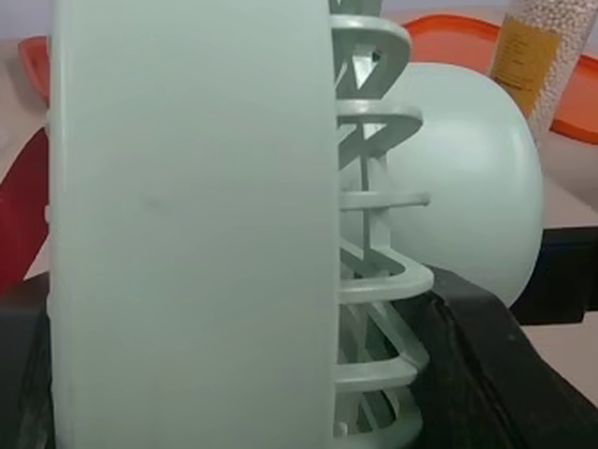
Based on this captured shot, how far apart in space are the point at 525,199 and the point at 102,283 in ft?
0.30

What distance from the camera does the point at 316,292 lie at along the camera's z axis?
6.1 cm

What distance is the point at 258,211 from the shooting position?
60 mm

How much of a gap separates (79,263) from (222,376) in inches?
0.61

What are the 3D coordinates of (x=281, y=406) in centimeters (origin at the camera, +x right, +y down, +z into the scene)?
(-0.2, 1.6, 6.1)

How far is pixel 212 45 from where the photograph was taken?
2.45 inches

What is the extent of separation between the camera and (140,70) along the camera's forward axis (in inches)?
2.38

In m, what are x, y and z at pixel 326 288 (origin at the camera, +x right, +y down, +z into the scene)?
(0.002, 0.006, 0.061)

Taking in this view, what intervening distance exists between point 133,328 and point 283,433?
0.053 feet

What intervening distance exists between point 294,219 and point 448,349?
23mm

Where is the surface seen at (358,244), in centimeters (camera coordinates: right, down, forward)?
(0.6, 0.2, 7.9)

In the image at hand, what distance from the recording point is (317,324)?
6.1cm

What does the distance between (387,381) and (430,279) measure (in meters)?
0.01

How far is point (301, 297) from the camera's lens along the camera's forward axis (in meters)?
0.06

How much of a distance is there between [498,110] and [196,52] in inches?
3.35

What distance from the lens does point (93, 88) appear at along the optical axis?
2.32 inches

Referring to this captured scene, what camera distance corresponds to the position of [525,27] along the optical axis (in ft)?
1.90

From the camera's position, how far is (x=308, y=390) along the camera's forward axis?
6.1 cm
